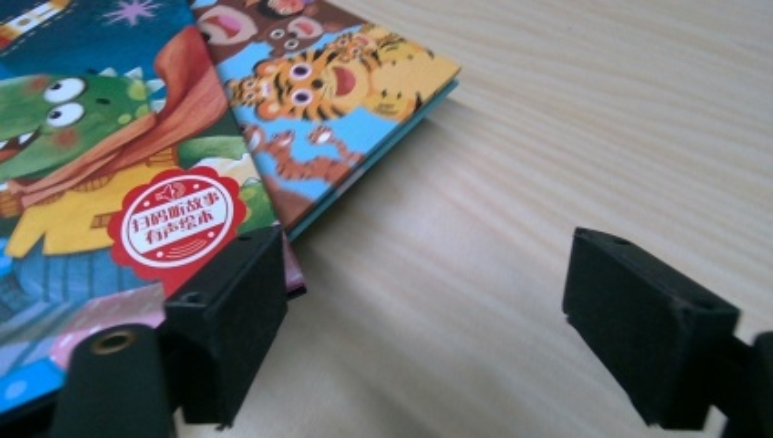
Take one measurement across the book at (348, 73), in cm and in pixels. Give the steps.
Real size ≈ 8.1 cm
Opposite edges: (239, 122), (418, 43)
Size in pixels = √((418 - 239)² + (122 - 43)²) = 196 px
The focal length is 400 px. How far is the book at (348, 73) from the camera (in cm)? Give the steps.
Depth = focal length × real size / size in pixels = 400 × 8.1 / 196 = 16.5 cm
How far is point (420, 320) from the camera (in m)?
0.14
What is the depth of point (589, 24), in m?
0.22
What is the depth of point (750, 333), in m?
0.13
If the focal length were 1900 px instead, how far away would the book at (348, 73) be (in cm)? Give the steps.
Depth = focal length × real size / size in pixels = 1900 × 8.1 / 196 = 78.5 cm
